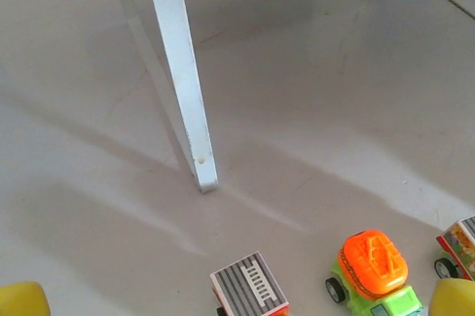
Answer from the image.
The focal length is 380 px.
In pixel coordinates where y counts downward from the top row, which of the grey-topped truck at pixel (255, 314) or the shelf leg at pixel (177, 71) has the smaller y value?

the shelf leg

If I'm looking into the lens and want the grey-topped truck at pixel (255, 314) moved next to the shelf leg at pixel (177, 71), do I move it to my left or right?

right

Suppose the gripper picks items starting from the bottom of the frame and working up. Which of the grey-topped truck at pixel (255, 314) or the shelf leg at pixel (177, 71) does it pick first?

the grey-topped truck

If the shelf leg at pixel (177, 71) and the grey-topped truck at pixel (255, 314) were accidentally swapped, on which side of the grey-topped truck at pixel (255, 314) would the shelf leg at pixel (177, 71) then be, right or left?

right

